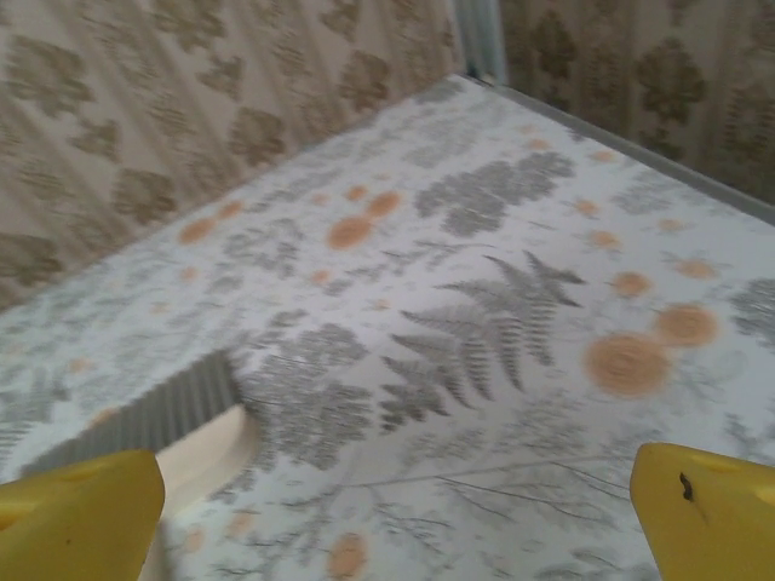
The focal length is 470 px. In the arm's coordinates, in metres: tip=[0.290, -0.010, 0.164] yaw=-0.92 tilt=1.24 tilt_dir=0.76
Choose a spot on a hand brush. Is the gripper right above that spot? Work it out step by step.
Hand brush: at (191, 420)
Where the gripper would land: below the picture
Offset right in the picture ≈ -0.182 m
Offset up in the picture ≈ 0.119 m
Picture right, in the arm's axes = (cos(yaw), sin(yaw)) = (cos(-0.92), sin(-0.92)) = (0.606, -0.796)
Picture up, in the arm's axes = (-sin(yaw), cos(yaw)) = (0.796, 0.606)
Move = offset right × picture right + offset up × picture up = -0.182 × (0.606, -0.796) + 0.119 × (0.796, 0.606) = (-0.016, 0.217) m
New position = tip + move = (0.290, -0.010) + (-0.016, 0.217) = (0.274, 0.207) m
Length of the move = √((-0.016)² + 0.217²) = 0.218 m
Lined up (within 0.02 m)? 0.218 ≥ 0.02, so no
